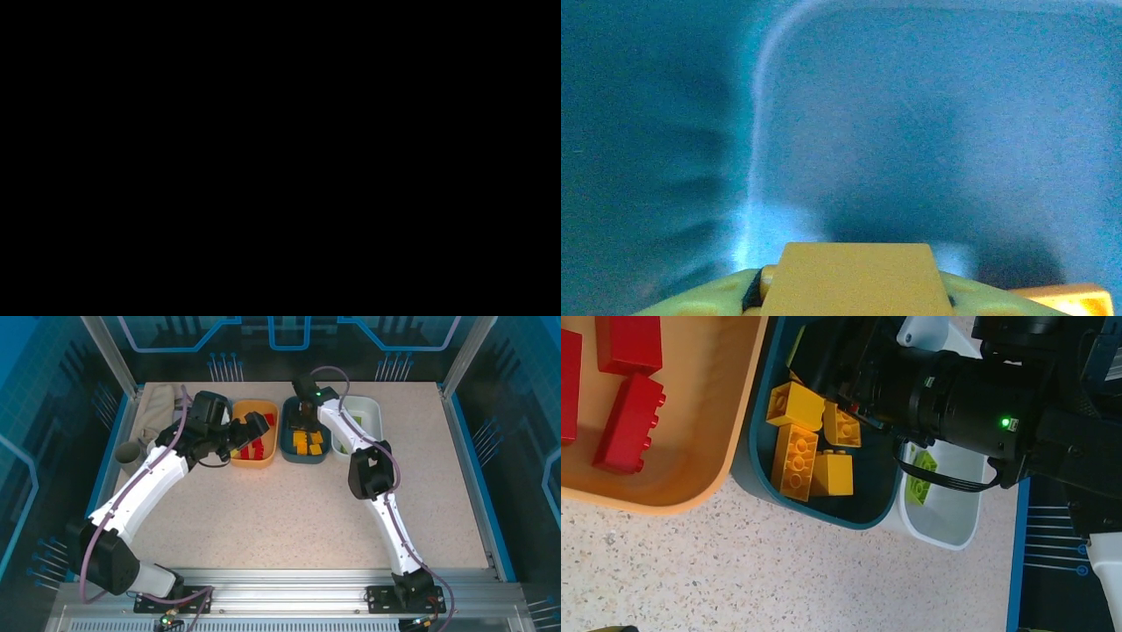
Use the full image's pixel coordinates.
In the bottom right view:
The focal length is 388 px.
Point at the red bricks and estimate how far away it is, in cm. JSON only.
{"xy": [627, 423], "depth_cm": 24.3}
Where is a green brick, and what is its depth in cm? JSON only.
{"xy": [920, 489], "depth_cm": 47.7}
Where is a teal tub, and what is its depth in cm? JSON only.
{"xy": [870, 492], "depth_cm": 37.5}
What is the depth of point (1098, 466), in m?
0.174
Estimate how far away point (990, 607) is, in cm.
63.1
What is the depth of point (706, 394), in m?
0.300
